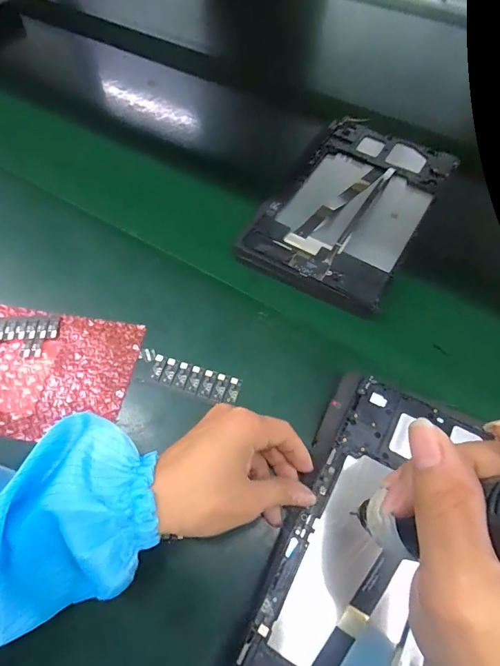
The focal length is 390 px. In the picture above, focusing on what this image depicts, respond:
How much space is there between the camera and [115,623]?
10.93 inches

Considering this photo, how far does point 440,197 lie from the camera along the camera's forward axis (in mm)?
434

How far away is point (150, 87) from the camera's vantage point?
0.587 metres

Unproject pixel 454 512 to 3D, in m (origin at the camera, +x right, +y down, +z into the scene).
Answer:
(0.067, 0.059, 0.129)

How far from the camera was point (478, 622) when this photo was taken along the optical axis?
118mm

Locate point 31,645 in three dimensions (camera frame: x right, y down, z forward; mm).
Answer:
(-148, 212, 266)

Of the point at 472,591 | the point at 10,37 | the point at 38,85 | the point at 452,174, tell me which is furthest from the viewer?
the point at 38,85

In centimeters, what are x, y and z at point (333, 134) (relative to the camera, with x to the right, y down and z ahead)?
(10.1, -23.9, 47.3)

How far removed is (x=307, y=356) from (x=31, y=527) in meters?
0.233

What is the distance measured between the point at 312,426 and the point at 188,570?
14.2 cm

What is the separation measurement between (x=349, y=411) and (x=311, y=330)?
87 mm

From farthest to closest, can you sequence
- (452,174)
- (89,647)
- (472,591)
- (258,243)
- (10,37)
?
1. (10,37)
2. (452,174)
3. (258,243)
4. (89,647)
5. (472,591)

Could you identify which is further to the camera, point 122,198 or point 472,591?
point 122,198

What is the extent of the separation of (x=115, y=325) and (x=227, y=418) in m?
0.176

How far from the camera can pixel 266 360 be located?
35.1 cm

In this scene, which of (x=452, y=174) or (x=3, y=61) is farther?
(x=3, y=61)

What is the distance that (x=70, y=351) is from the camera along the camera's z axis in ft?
1.188

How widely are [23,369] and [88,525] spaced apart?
0.653ft

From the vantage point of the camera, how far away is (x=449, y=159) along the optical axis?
45.4 centimetres

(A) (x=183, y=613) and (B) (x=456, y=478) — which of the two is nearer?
(B) (x=456, y=478)

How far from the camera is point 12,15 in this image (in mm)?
653

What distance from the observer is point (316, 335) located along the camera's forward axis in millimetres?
360

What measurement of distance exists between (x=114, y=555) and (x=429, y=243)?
15.17 inches
